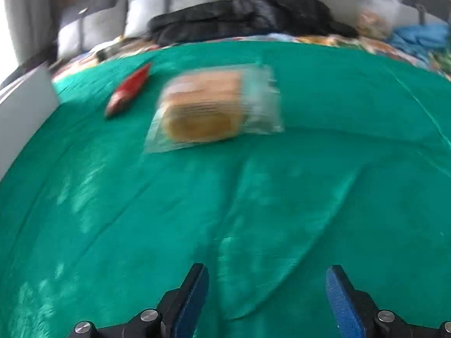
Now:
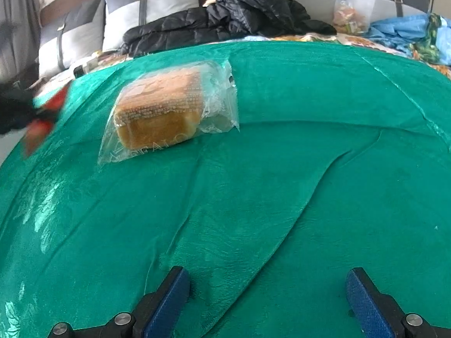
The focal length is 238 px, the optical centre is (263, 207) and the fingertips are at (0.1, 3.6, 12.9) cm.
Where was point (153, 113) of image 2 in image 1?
[203, 112]
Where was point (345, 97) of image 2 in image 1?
[370, 108]
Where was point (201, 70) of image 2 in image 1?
[245, 74]
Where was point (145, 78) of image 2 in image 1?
[190, 75]
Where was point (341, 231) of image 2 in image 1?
[363, 232]
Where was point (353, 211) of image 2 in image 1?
[374, 215]
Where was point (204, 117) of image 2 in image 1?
[250, 119]
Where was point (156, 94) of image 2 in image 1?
[204, 94]
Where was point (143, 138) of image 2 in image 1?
[190, 132]
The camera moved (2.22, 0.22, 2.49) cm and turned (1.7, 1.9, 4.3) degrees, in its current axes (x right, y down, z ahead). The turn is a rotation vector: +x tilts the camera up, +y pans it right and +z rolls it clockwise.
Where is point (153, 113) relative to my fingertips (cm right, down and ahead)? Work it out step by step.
In image 1: (203, 112)
Lens distortion: too large to triangulate
Depth: about 16.1 cm
Right of the camera: about -8.6 cm
Down from the camera: about -7.3 cm
Offset = (right, down, depth) - fingertips = (-8.6, -7.3, 16.1) - (0.1, 3.6, 12.9) = (-8.7, -10.9, 3.2) cm
Would closing now pinch that exact spot? no
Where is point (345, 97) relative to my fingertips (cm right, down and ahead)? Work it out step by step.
In image 1: (370, 108)
Lens distortion: too large to triangulate
Depth: about 24.7 cm
Right of the camera: about 9.6 cm
Down from the camera: about -12.9 cm
Offset = (right, down, depth) - fingertips = (9.6, -12.9, 24.7) - (0.1, 3.6, 12.9) = (9.5, -16.5, 11.8) cm
Would closing now pinch that exact spot? no
